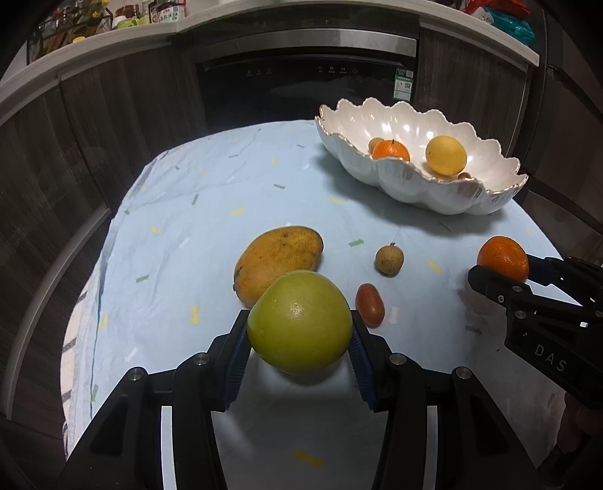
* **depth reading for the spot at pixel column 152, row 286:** 16.6 cm.
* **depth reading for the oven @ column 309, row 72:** 43.3 cm.
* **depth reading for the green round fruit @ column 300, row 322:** 8.4 cm.
